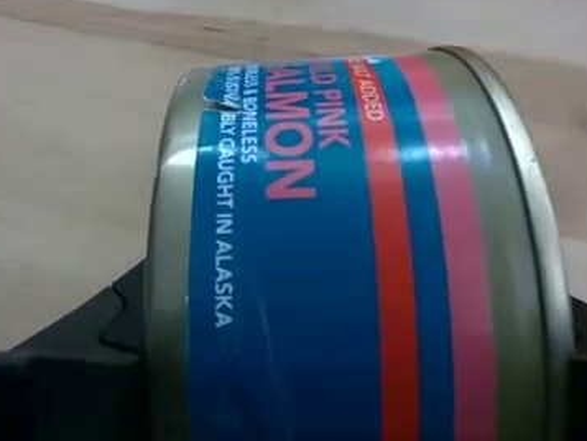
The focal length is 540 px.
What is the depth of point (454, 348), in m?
0.06
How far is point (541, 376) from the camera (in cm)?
6.0
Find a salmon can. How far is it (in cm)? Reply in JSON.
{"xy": [360, 257], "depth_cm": 6.6}
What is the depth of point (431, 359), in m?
0.06
